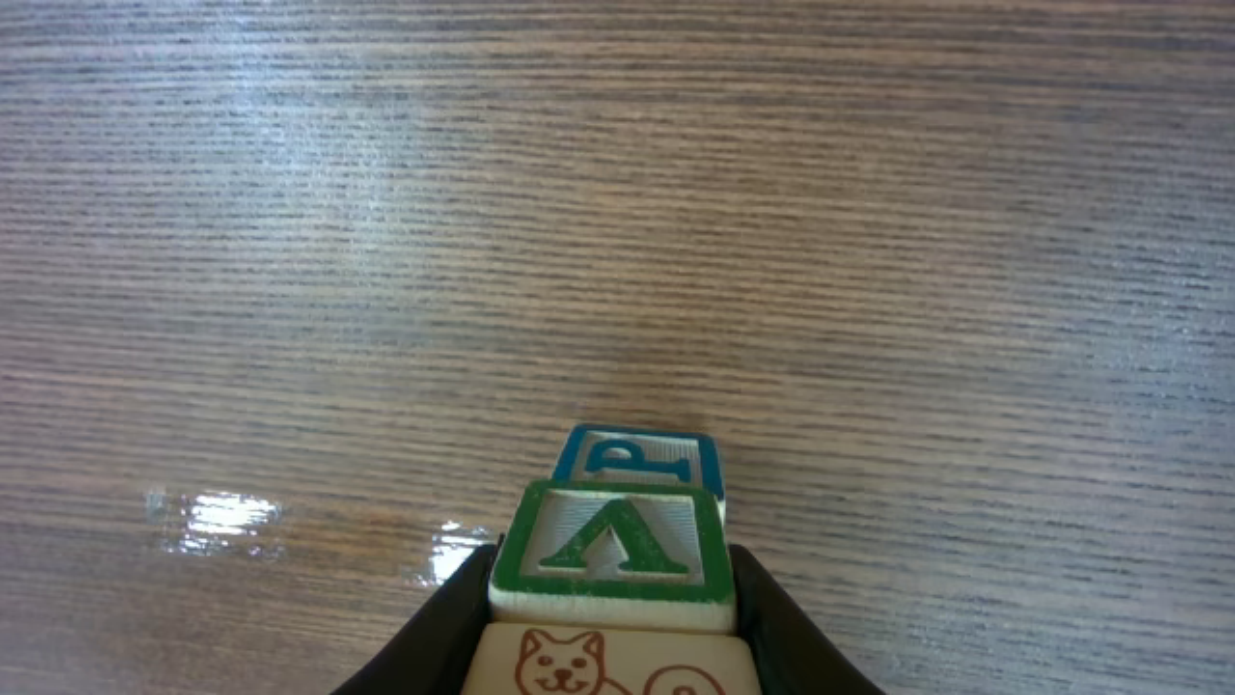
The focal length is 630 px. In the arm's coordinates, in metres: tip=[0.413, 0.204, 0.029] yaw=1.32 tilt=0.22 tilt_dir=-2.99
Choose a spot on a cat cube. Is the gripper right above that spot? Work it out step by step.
Cat cube: pixel (614, 553)
Spot straight below the gripper: (610, 575)
Gap right in the picture ≈ 0.002 m
Gap up in the picture ≈ 0.010 m
Picture right, in the arm's axes = (cos(yaw), sin(yaw)) = (cos(1.32), sin(1.32)) = (0.248, 0.969)
Picture up, in the arm's axes = (-sin(yaw), cos(yaw)) = (-0.969, 0.248)
Move = gap right × picture right + gap up × picture up = 0.002 × (0.248, 0.969) + 0.010 × (-0.969, 0.248) = (-0.009, 0.004) m
Target = tip + move = (0.413, 0.204) + (-0.009, 0.004) = (0.404, 0.208) m
Length of the move = √((-0.009)² + 0.004²) = 0.010 m
Lined up (within 0.02 m)? 0.010 < 0.02, so yes
